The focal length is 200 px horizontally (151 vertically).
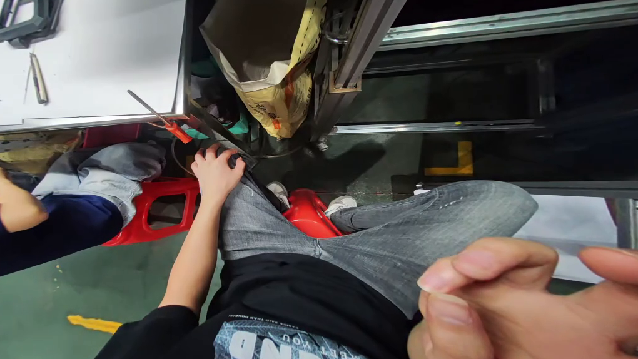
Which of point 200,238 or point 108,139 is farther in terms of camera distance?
point 108,139

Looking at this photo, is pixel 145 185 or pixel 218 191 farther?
pixel 145 185

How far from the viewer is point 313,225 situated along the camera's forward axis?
1.701 feet

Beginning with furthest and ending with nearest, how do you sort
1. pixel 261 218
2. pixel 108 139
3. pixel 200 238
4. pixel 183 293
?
pixel 108 139, pixel 261 218, pixel 200 238, pixel 183 293

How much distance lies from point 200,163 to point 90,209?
41.4 centimetres

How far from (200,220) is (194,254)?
7.7 cm

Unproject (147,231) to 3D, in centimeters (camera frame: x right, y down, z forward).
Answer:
(-64.9, 28.1, 61.2)

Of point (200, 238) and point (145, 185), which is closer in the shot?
point (200, 238)

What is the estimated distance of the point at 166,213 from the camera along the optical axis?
99.5 cm

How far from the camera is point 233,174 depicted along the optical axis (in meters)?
0.37

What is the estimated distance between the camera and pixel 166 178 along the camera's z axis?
2.816ft

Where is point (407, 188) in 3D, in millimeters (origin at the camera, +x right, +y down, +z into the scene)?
(393, 53, 1140)

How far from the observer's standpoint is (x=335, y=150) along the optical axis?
1.09m

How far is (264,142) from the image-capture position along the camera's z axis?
1009mm

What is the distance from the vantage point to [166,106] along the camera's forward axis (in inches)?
9.18

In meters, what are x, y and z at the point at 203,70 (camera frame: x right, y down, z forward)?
(-0.470, -0.627, 0.722)

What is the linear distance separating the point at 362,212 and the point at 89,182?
2.735 ft

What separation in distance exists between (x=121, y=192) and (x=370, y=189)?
1048 mm

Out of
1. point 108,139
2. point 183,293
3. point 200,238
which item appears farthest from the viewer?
point 108,139

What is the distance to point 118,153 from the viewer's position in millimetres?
478

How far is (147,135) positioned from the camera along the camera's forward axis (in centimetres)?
88.6

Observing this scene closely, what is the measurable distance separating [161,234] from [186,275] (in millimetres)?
553

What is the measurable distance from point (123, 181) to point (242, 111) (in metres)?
0.56
